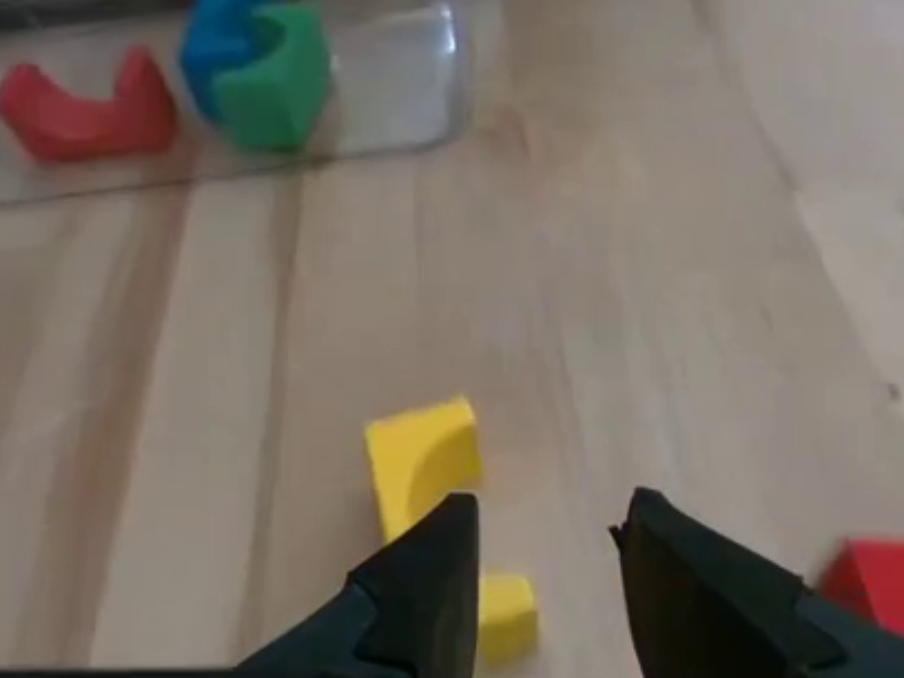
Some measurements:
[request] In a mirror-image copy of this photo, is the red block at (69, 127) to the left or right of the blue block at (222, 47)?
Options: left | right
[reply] right
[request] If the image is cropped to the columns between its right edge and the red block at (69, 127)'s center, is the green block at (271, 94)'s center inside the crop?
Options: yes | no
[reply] yes
